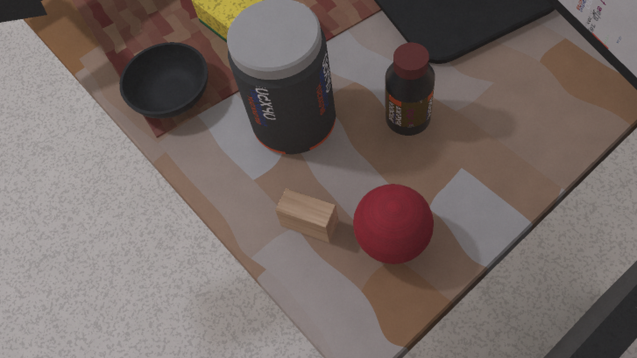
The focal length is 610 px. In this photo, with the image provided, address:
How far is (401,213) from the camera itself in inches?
18.90

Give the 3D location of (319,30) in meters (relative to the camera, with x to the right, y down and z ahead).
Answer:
(0.001, -0.120, 0.493)

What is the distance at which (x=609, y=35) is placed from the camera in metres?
0.473

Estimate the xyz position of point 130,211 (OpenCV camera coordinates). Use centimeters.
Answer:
(-41.5, 7.1, 135.1)

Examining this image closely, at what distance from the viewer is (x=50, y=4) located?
723mm

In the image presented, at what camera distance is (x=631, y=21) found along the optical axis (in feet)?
1.458

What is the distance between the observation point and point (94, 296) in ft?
4.152

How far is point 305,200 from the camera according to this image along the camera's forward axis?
1.735ft

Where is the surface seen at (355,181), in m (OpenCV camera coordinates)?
(0.034, 0.002, 0.572)

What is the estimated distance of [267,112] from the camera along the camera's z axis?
52.7 cm

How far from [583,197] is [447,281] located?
863 mm

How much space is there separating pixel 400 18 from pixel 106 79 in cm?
32.2

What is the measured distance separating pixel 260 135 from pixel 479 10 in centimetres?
26.8

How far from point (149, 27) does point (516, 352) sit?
0.863m

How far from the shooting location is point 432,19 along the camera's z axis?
2.094ft

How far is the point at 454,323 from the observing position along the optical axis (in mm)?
1167

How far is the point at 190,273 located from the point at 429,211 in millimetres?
864
